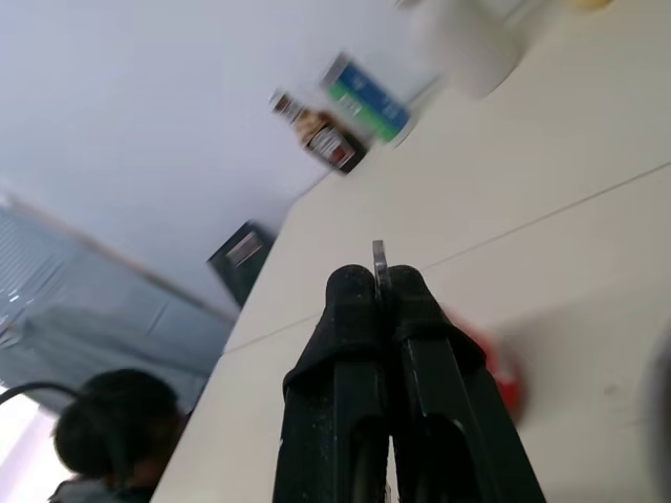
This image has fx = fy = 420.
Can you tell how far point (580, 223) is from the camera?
About 261 mm.
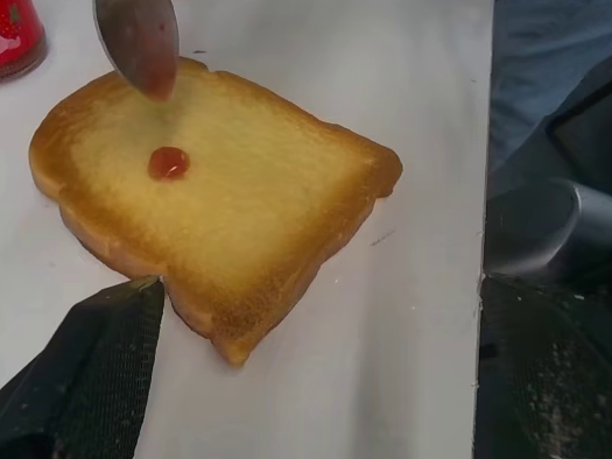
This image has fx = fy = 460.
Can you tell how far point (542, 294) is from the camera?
About 80 mm.
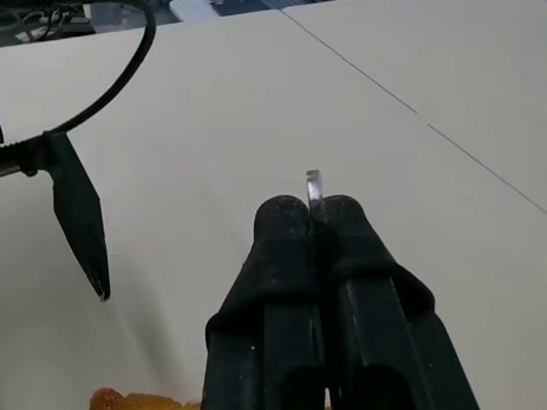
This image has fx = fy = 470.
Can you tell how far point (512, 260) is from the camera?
About 303 mm.
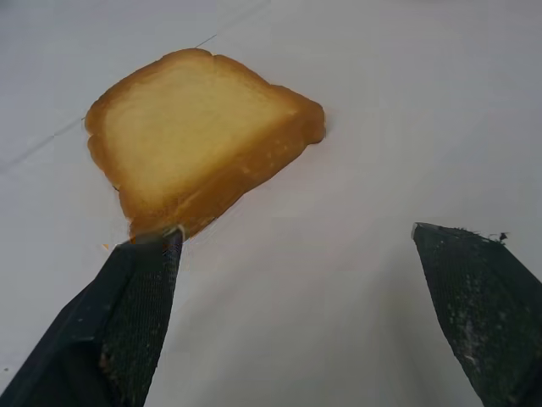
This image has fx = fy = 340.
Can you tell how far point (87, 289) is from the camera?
About 64 mm.
